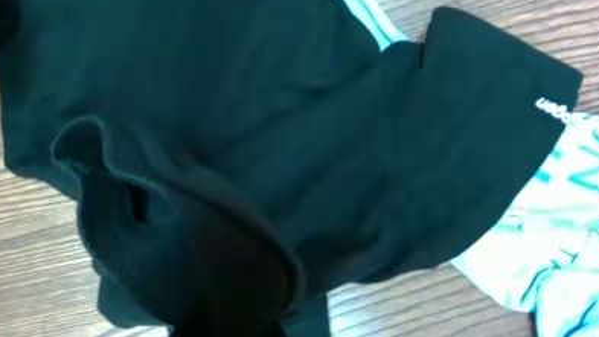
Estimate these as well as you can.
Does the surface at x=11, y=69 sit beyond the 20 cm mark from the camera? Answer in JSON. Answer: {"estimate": true}
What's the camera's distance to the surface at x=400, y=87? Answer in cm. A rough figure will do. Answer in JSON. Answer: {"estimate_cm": 40}
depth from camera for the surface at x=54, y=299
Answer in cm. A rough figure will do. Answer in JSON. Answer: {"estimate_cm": 40}
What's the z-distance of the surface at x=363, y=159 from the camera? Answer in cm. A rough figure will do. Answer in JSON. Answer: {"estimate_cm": 40}
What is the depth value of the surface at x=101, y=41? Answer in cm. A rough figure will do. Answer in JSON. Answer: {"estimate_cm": 40}
